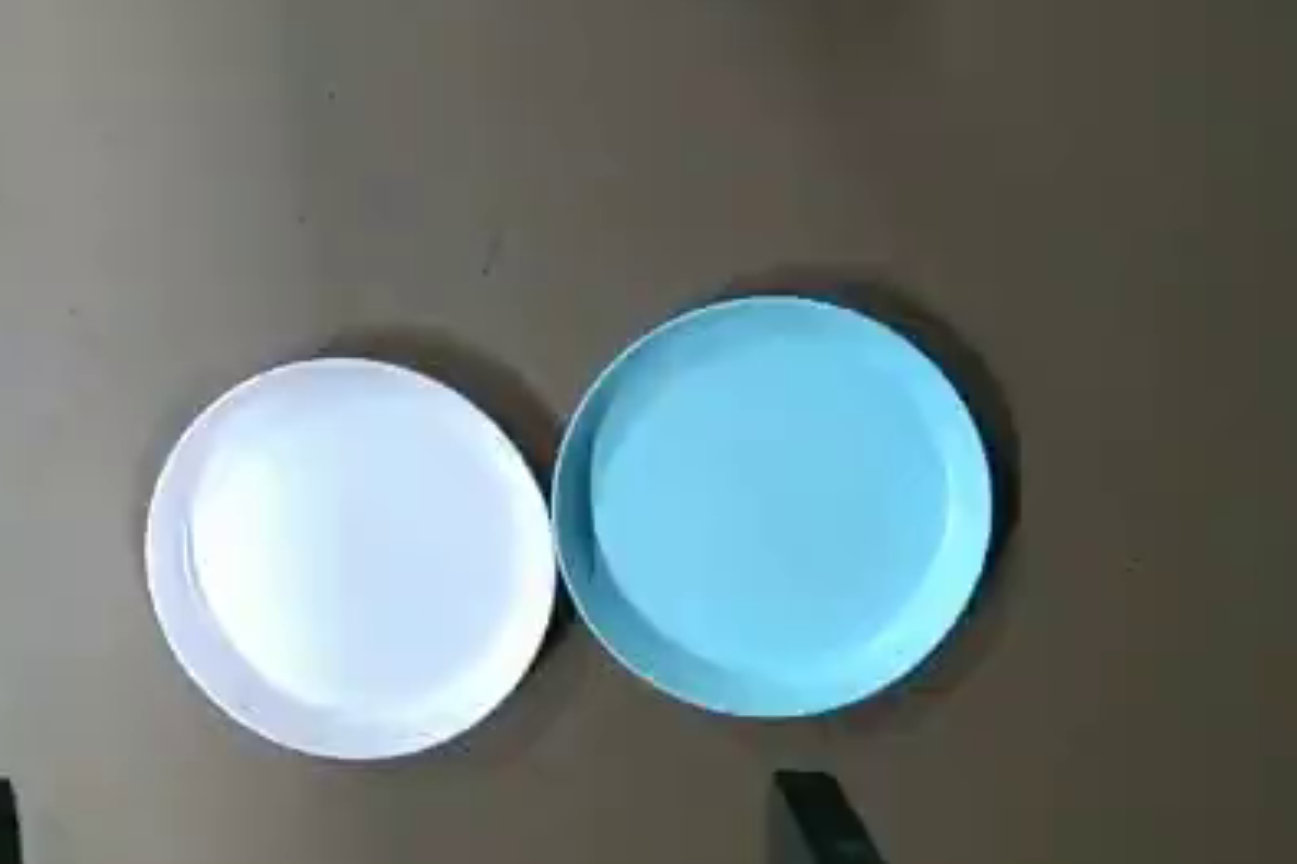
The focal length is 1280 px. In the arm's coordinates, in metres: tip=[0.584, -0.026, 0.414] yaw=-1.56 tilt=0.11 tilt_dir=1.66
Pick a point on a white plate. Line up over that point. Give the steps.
White plate: at (349, 523)
Going straight down, the gripper lands at: (564, 350)
Gap right in the picture ≈ -0.096 m
Gap up in the picture ≈ -0.080 m
Picture right, in the arm's axes = (cos(yaw), sin(yaw)) = (cos(-1.56), sin(-1.56)) = (0.011, -1.000)
Picture up, in the arm's axes = (-sin(yaw), cos(yaw)) = (1.000, 0.011)
Move = gap right · picture right + gap up · picture up = -0.096 · (0.011, -1.000) + (-0.080) · (1.000, 0.011) = (-0.081, 0.095) m
Target = tip + move = (0.584, -0.026) + (-0.081, 0.095) = (0.503, 0.069) m
Length of the move = √((-0.081)² + 0.095²) = 0.125 m
Already lined up (within 0.02 m)? 0.125 ≥ 0.02, so no
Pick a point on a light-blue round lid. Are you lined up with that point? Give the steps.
Light-blue round lid: at (773, 507)
Going straight down, the gripper lands at: (564, 350)
Gap right in the picture ≈ 0.090 m
Gap up in the picture ≈ -0.068 m
Picture right, in the arm's axes = (cos(yaw), sin(yaw)) = (cos(-1.56), sin(-1.56)) = (0.011, -1.000)
Picture up, in the arm's axes = (-sin(yaw), cos(yaw)) = (1.000, 0.011)
Move = gap right · picture right + gap up · picture up = 0.090 · (0.011, -1.000) + (-0.068) · (1.000, 0.011) = (-0.067, -0.091) m
Target = tip + move = (0.584, -0.026) + (-0.067, -0.091) = (0.517, -0.117) m
Length of the move = √((-0.067)² + (-0.091)²) = 0.113 m
Lined up (within 0.02 m)? 0.113 ≥ 0.02, so no
